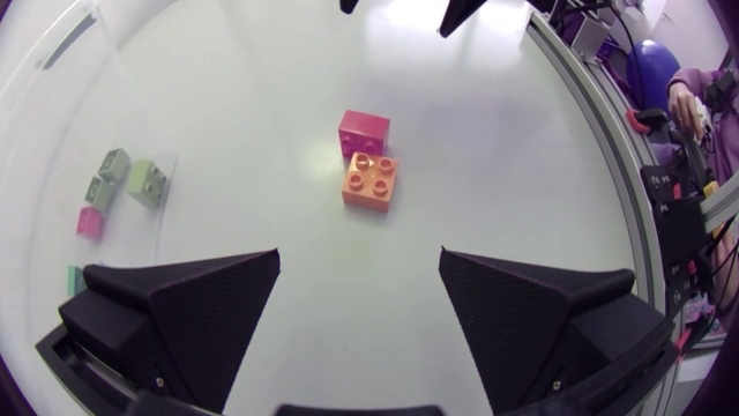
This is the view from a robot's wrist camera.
Operator: depth from camera for the orange brick at 367,185
Report lengths in cm. A rough figure will do.
Robot: I'd say 17 cm.
Operator: Is the breadth of the orange brick at 367,185 smaller than 2 cm? Write 1 for yes and 0 for no.
Robot: 0
